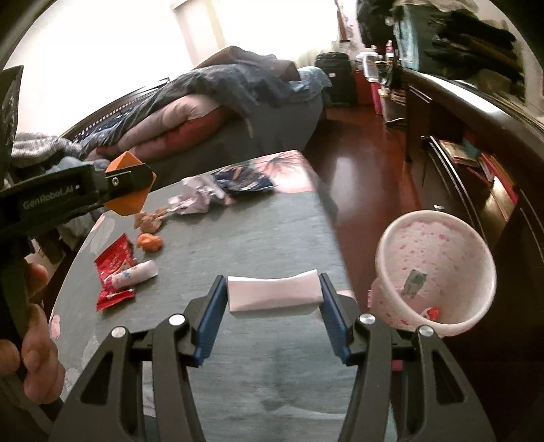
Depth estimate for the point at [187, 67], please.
2.454 metres
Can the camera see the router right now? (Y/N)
N
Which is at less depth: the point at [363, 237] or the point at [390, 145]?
the point at [363, 237]
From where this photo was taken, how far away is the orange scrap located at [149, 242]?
0.262 metres
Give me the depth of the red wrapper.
0.253 metres
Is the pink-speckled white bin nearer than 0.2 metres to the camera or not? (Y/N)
N
